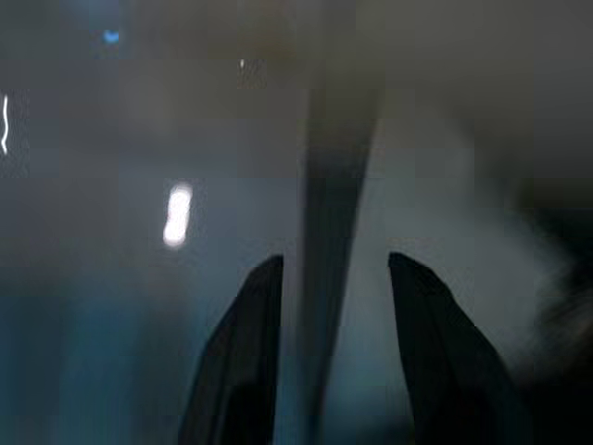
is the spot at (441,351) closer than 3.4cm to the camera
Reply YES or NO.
NO
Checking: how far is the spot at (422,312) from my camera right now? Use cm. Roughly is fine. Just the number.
8
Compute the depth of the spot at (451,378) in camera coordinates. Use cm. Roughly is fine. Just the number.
7
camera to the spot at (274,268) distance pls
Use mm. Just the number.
98
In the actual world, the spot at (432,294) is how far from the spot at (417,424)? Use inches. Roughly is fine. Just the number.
1
